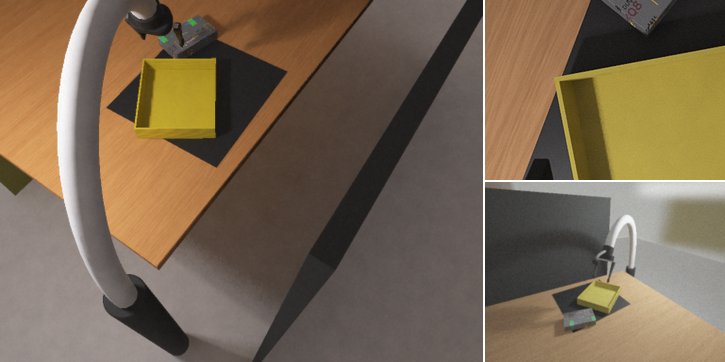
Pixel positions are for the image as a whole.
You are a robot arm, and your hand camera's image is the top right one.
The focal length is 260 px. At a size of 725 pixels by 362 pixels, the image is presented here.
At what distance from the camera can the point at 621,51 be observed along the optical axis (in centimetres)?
26.8

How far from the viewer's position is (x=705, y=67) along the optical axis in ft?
0.824

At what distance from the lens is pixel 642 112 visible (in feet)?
0.865

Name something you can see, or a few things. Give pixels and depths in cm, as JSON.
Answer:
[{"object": "tray", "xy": [681, 156], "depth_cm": 25.9}]

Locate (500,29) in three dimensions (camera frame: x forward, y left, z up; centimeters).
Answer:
(29.1, 11.1, 6.4)

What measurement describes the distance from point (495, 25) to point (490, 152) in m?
0.140

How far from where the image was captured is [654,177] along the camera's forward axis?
26.4 cm

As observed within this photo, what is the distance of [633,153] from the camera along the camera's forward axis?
0.267m

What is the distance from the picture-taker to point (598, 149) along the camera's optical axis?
0.273 m

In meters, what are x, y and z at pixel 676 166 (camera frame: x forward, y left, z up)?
(0.260, -0.075, -0.080)

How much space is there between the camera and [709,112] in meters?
0.252

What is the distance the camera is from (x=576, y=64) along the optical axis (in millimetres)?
277
